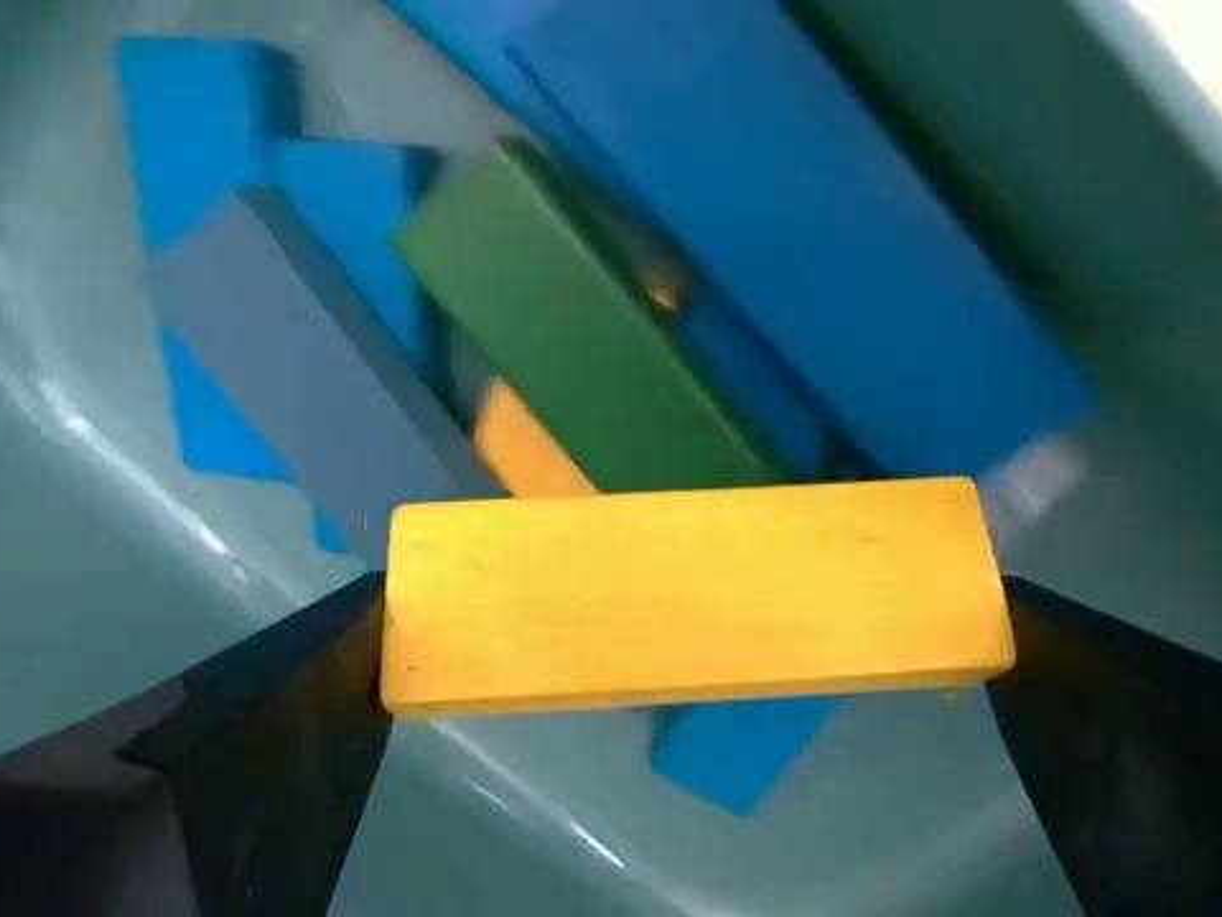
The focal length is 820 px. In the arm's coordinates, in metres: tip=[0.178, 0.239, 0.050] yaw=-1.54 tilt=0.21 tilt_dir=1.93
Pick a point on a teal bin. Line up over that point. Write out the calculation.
Teal bin: pixel (3, 561)
Going straight down, the gripper lands at: (695, 601)
Gap right in the image ≈ -0.132 m
Gap up in the image ≈ -0.019 m, ignoring height (the point only appears above the landing spot because of the viewpoint)
Image right, in the arm's axes = (cos(yaw), sin(yaw)) = (cos(-1.54), sin(-1.54)) = (0.031, -1.000)
Image up, in the arm's axes = (-sin(yaw), cos(yaw)) = (1.000, 0.031)
Move = gap right × image right + gap up × image up = -0.132 × (0.031, -1.000) + (-0.019) × (1.000, 0.031) = (-0.023, 0.131) m
Goal = tip + move = (0.178, 0.239) + (-0.023, 0.131) = (0.155, 0.370) m
Distance to move = √((-0.023)² + 0.131²) = 0.133 m
Already lined up (within 0.02 m)? 0.133 ≥ 0.02, so no
